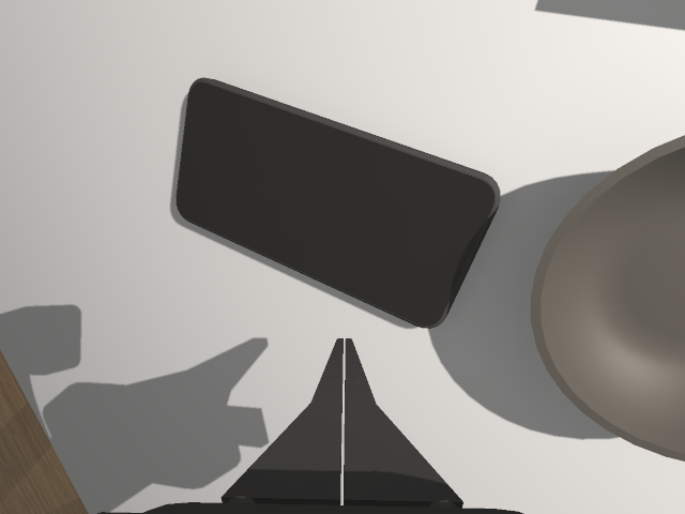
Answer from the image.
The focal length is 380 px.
What depth would a depth sensor at the camera report for the point at (86, 295)?
Roughly 25.3 centimeters.
Give the depth of the phone at (333, 200) relative to the camera.
Roughly 16.3 centimeters.
distance camera the point at (228, 41)
Roughly 16.8 centimeters.
distance the phone at (333, 200) and the point at (571, 187)
Roughly 9.0 centimeters.
Verify: the point at (668, 82) has smaller depth from the camera than the point at (313, 481).
No.
For this image, determine the depth of the point at (386, 218).
Roughly 15.7 centimeters.
The point at (370, 362) closer than 30 centimeters to the lens?
Yes.
